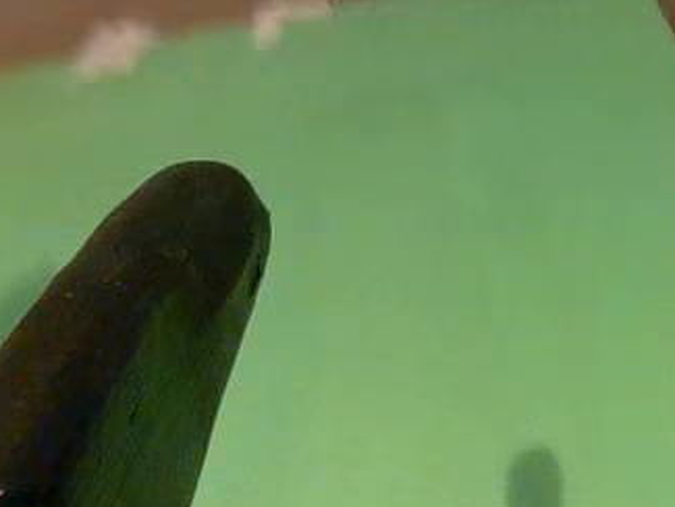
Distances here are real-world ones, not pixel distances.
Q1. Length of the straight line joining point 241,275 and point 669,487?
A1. About 0.207 m.

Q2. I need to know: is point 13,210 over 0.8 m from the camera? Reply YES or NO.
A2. NO.

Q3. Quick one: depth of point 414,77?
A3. About 0.452 m.

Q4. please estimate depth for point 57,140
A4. About 0.522 m.

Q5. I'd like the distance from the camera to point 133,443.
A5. About 0.072 m.

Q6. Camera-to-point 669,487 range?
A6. About 0.254 m.

